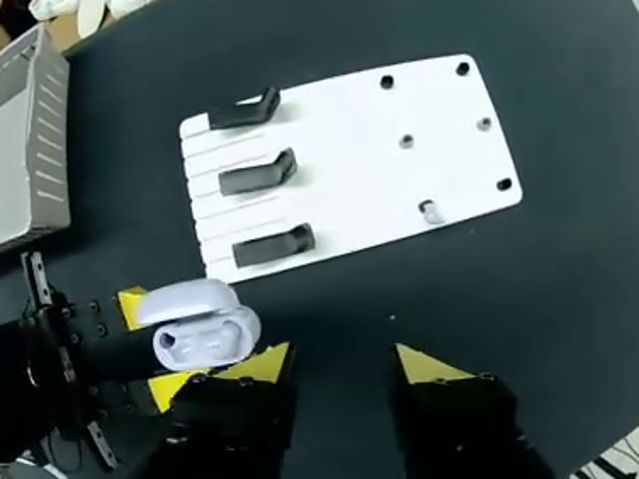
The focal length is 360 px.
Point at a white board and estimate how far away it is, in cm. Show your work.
Pixel: (379, 152)
Endpoints: (323, 79), (368, 247)
Span in pixels = √((368 - 323)² + (247 - 79)²) = 174 px
Actual span ≈ 16.0 cm
Distance = focal length × actual span / span in pixels = 360 × 16.0 / 174 = 33.1 cm
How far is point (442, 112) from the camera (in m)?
0.320
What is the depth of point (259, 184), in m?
0.289
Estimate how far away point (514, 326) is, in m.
0.307
